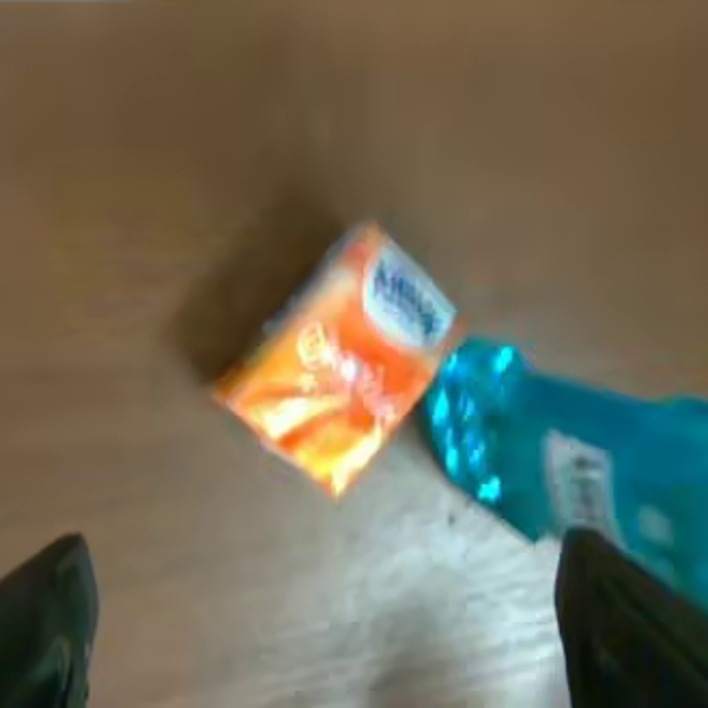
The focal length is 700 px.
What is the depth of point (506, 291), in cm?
27.7
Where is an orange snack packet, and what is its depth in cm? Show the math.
Location: (326, 386)
Edge pixels: (270, 449), (423, 271)
Size in the image = sqrt((423 - 270)^2 + (449 - 271)^2) = 235 px
Physical size: about 7.6 cm
Distance = focal length * physical size / size in the image = 700 * 7.6 / 235 = 22.6 cm
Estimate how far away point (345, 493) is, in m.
0.261
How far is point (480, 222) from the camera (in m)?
0.269
